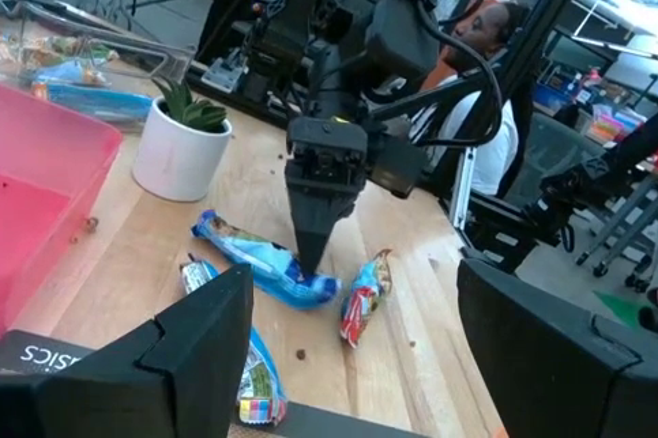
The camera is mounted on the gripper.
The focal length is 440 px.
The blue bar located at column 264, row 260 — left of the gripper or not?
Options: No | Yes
Yes
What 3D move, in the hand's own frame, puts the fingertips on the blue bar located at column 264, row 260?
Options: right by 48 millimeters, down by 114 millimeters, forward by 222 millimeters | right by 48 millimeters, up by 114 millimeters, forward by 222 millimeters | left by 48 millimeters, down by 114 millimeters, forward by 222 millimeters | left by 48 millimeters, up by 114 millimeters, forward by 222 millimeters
left by 48 millimeters, down by 114 millimeters, forward by 222 millimeters
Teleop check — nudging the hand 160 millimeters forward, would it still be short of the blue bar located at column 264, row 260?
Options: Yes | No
Yes
